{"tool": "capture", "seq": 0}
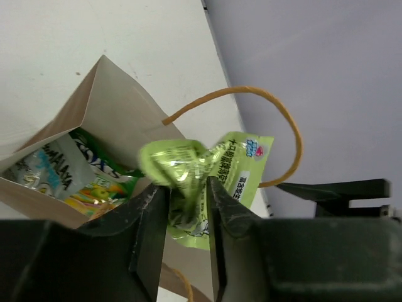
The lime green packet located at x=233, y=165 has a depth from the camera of 162 millimetres.
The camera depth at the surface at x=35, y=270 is 33 millimetres.
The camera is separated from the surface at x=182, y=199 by 139 millimetres.
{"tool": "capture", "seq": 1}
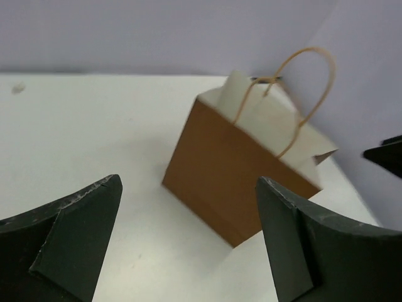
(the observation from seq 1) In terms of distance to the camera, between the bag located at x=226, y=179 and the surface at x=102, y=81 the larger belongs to the surface at x=102, y=81.
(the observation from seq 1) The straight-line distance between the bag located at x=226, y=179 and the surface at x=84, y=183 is 288 millimetres.
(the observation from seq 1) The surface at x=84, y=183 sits 496 millimetres from the camera.
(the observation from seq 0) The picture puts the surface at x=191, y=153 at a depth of 144 millimetres.
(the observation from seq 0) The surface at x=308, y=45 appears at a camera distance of 571 millimetres.
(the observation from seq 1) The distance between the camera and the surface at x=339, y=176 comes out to 749 millimetres.
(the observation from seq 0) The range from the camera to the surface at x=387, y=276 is 30 millimetres.
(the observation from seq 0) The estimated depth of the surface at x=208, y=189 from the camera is 123 millimetres.
